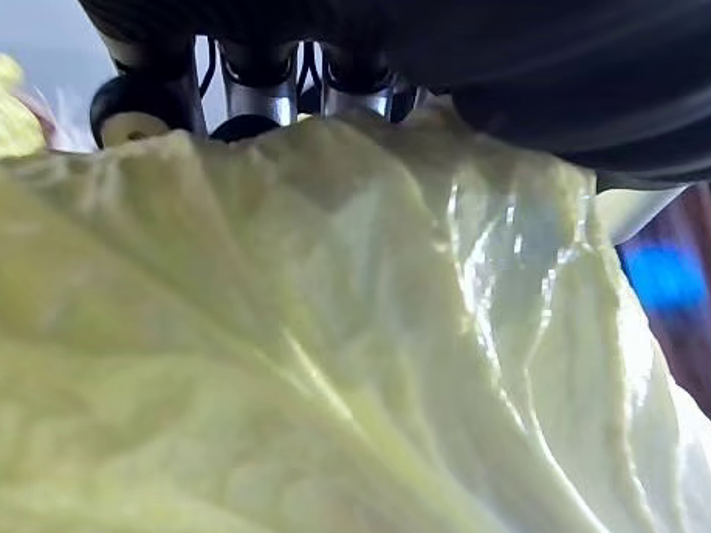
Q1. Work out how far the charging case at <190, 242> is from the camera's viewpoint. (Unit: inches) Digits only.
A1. not in view

Q2. From this vantage point, how far off is pixel <113, 25> in inches? Digits only.
A2. 3.6

Q3. How far into the scene is pixel <448, 261>, counting from the camera in inches? Digits only.
A3. 2.6

Q4. Give the depth of the broad crinkled leaf at <322, 416> relative to the camera. (Unit: inches) Digits only.
A4. 2.3

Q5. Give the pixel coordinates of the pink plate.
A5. no pink plate in view

